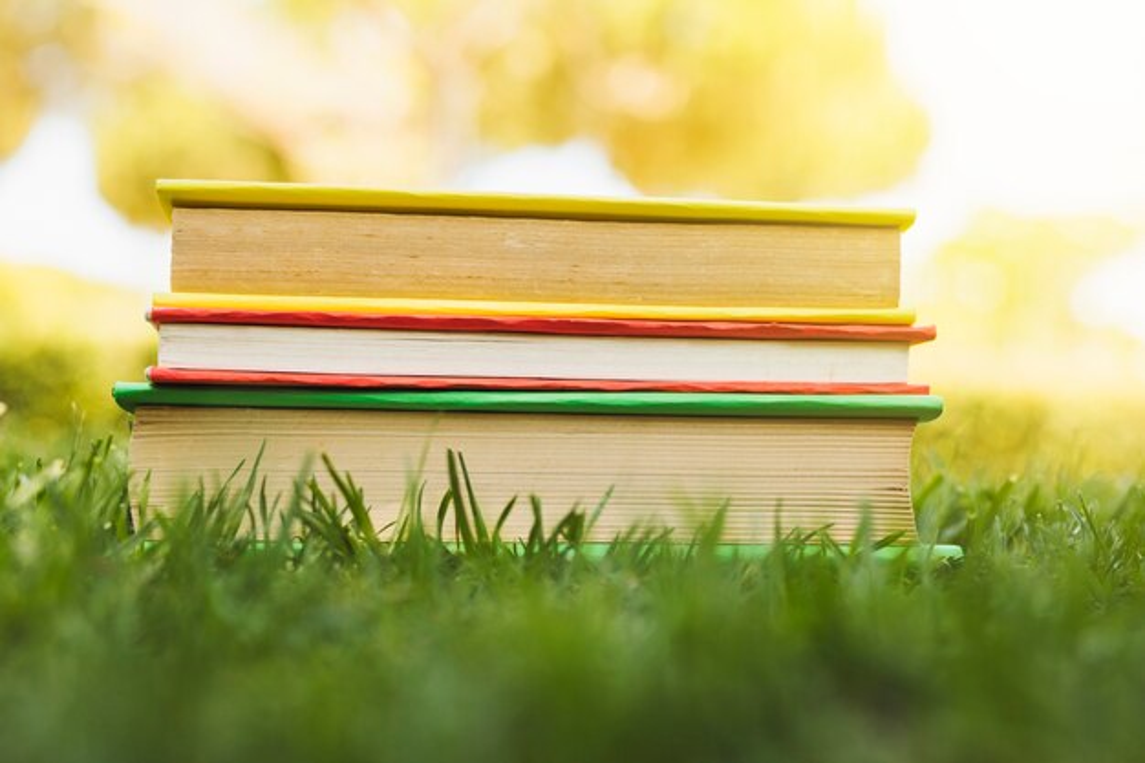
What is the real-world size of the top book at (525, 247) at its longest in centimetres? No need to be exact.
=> 19 cm end to end.
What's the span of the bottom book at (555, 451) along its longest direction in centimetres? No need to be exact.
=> Best guess, 20 cm.
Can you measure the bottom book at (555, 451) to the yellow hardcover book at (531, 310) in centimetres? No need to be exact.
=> Just about 4 cm.
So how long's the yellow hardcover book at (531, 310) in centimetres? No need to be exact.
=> Around 19 cm long.
